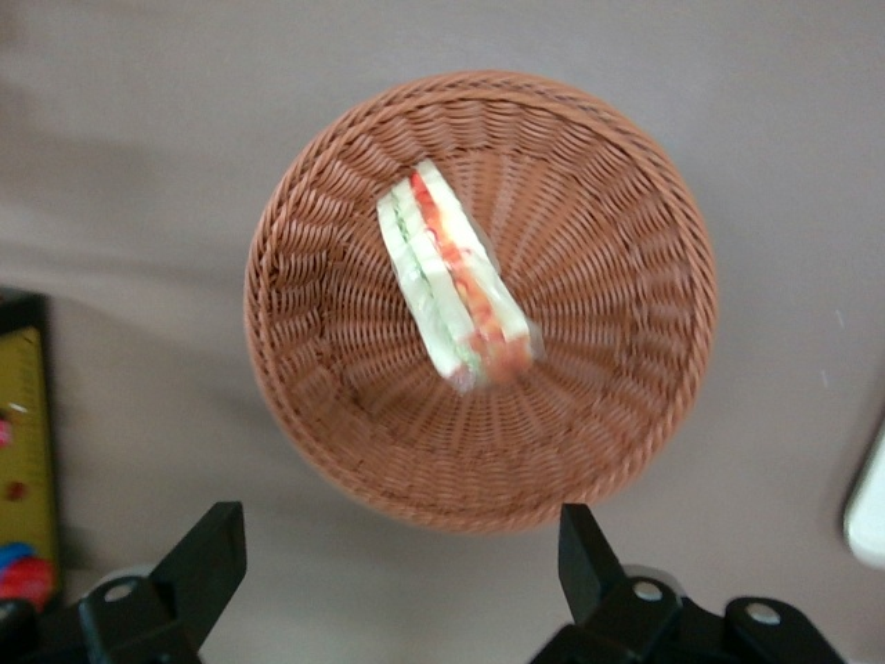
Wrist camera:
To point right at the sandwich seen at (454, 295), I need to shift 17 mm to the right and 55 mm up.
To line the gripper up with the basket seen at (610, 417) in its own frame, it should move 128 mm to the right and 37 mm down.
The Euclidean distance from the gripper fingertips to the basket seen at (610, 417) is 247 mm.
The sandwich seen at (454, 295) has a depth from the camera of 278 mm.
